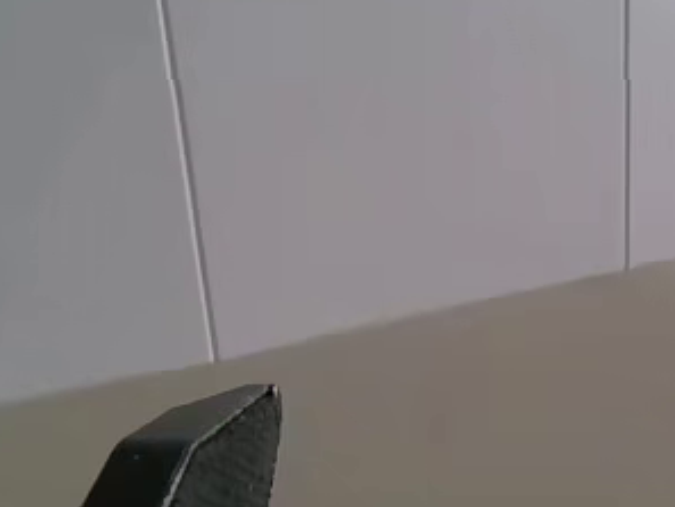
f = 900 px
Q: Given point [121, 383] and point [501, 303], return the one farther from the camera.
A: Point [501, 303]
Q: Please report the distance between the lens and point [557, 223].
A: 772 millimetres
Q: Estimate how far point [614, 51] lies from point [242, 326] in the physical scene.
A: 397 millimetres
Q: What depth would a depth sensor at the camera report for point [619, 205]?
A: 793 millimetres
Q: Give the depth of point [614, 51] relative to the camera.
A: 764 millimetres
